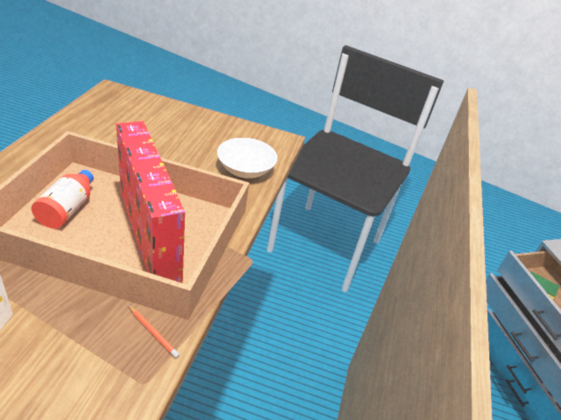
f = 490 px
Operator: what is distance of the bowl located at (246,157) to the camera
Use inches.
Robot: About 46 in
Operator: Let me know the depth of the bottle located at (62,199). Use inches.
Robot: About 35 in
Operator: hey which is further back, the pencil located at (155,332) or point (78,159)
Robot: Point (78,159)
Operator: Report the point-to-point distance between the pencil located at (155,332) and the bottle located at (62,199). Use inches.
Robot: About 12 in
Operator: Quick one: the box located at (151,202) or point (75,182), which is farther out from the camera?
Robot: Point (75,182)
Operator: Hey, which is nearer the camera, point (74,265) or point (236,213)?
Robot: Point (74,265)
